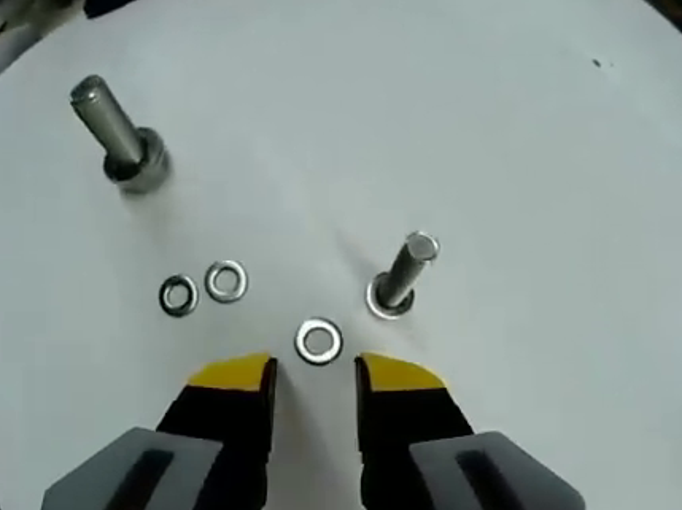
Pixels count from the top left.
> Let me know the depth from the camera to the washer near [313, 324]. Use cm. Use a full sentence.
The estimated depth of the washer near [313, 324] from the camera is 13.0 cm.
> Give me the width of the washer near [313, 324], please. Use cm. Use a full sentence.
The true width of the washer near [313, 324] is 1.9 cm.
